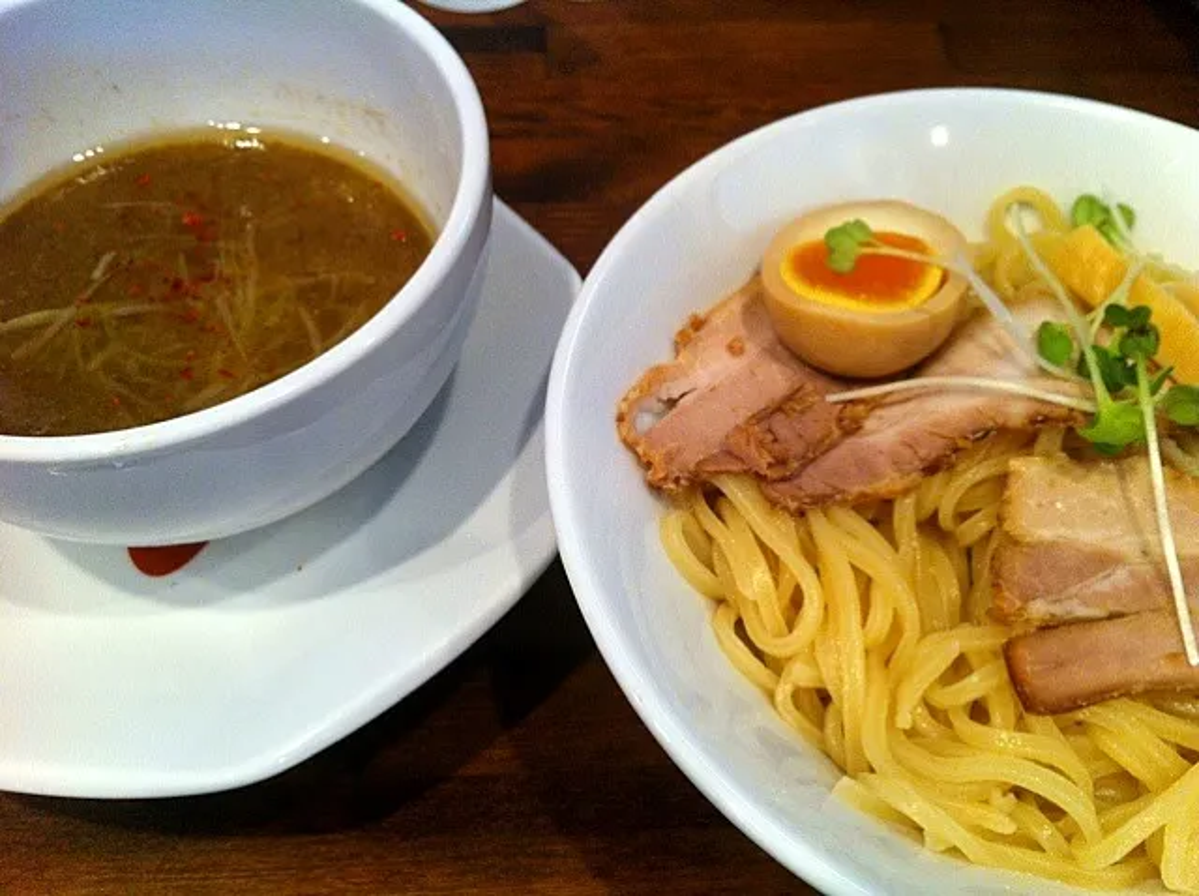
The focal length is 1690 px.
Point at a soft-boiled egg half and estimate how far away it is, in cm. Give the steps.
Position in the image: (866, 293)
Endpoints: (767, 302), (962, 278)
Span in the image = sqrt((962 - 767)^2 + (302 - 278)^2) = 196 px
Physical span ≈ 4.4 cm
Depth = focal length * physical span / span in the image = 1690 * 4.4 / 196 = 37.9 cm
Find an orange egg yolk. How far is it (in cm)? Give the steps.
Position in the image: (864, 276)
Endpoints: (782, 272), (943, 278)
Span in the image = sqrt((943 - 782)^2 + (278 - 272)^2) = 161 px
Physical span ≈ 3.6 cm
Depth = focal length * physical span / span in the image = 1690 * 3.6 / 161 = 37.8 cm
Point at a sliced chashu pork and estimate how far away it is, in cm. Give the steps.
Position in the image: (933, 420)
Endpoints: (787, 507), (1057, 312)
Span in the image = sqrt((1057 - 787)^2 + (507 - 312)^2) = 333 px
Physical span ≈ 7.4 cm
Depth = focal length * physical span / span in the image = 1690 * 7.4 / 333 = 37.6 cm
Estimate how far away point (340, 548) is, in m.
0.363
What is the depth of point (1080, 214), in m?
0.409
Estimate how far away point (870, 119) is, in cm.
41.0
